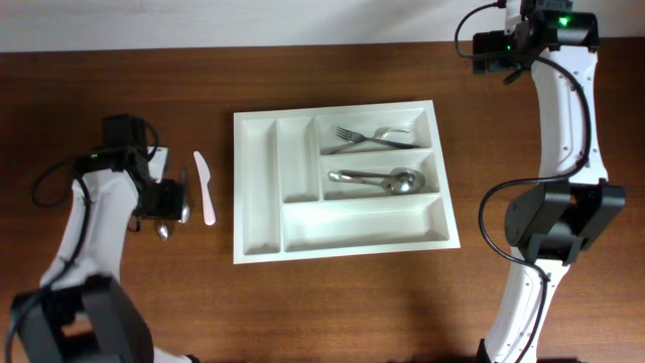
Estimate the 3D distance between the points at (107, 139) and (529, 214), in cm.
57.5
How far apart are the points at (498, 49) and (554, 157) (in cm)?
29.4
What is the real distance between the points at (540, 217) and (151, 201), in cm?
55.4
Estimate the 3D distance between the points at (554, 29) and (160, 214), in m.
0.636
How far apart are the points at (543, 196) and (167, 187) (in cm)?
57.0
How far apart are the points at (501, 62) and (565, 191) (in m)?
0.329
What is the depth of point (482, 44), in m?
0.787
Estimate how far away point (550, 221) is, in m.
0.543
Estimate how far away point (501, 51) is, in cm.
76.5
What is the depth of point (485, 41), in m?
0.785
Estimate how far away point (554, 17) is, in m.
0.583
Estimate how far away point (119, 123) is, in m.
0.663
